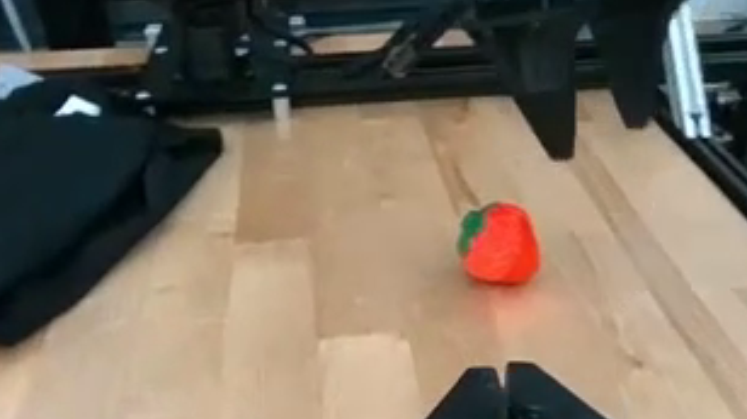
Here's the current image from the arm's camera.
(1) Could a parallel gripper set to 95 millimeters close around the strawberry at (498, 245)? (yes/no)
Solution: yes
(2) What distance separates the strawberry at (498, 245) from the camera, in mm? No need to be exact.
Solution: roughly 430 millimeters
